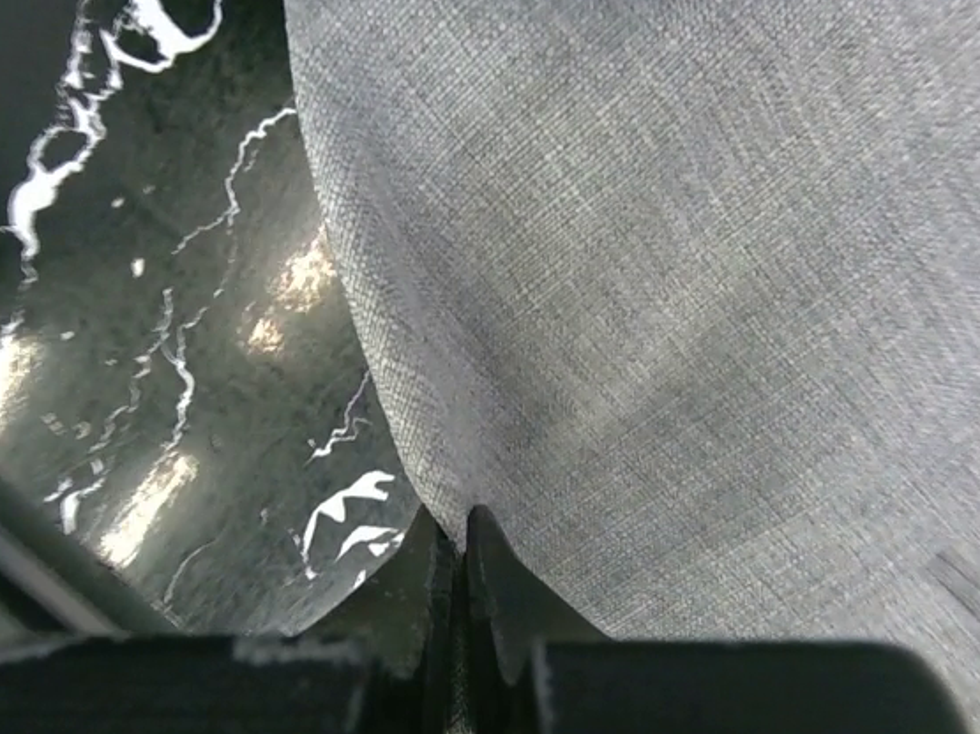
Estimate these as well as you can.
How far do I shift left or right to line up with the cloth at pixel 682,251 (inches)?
1.7 right
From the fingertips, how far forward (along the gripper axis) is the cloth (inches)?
1.2
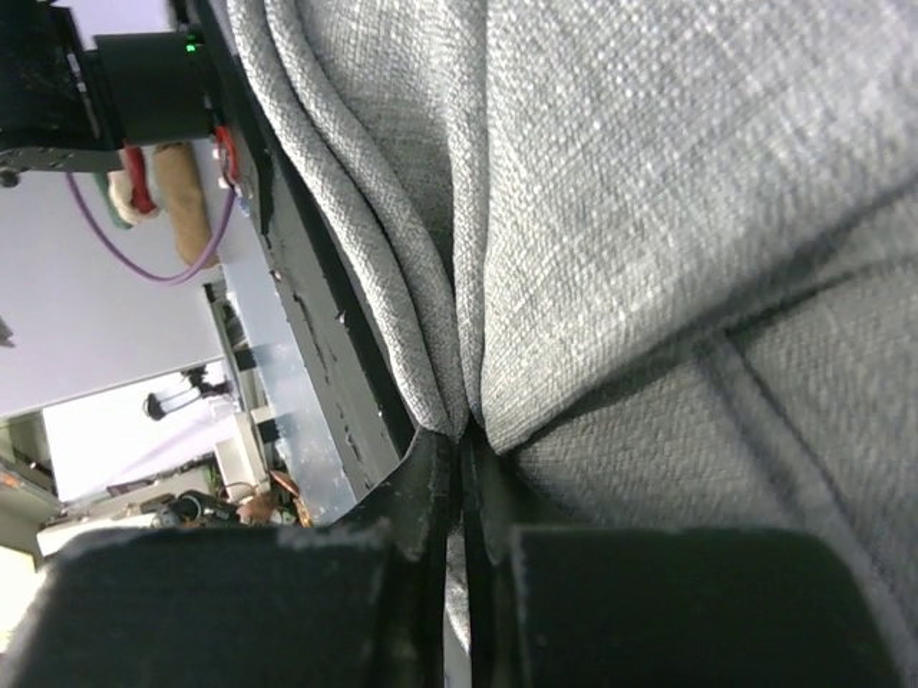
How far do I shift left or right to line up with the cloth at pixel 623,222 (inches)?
1.1 right
